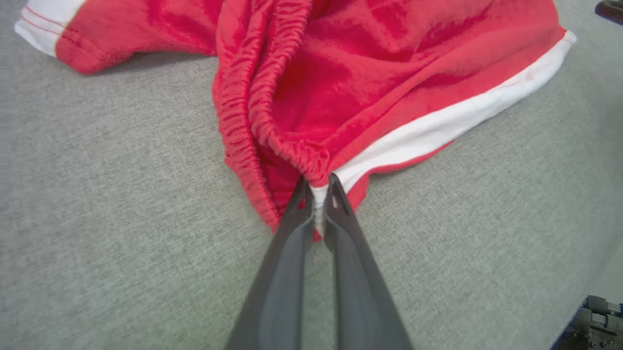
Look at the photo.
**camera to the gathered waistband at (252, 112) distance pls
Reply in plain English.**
Roughly 0.094 meters from the viewpoint.

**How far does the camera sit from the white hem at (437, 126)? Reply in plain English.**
The white hem at (437, 126) sits about 0.129 meters away.

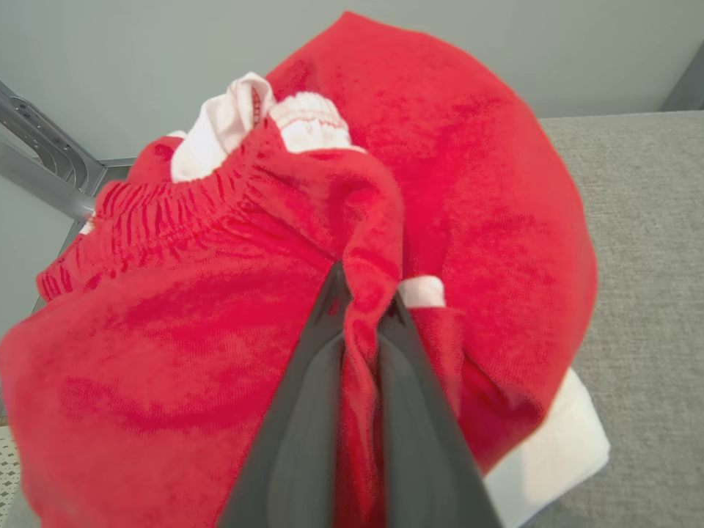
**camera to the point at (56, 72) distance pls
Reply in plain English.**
Roughly 0.489 meters from the viewpoint.

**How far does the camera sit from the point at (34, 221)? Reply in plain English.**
The point at (34, 221) sits about 0.547 meters away.

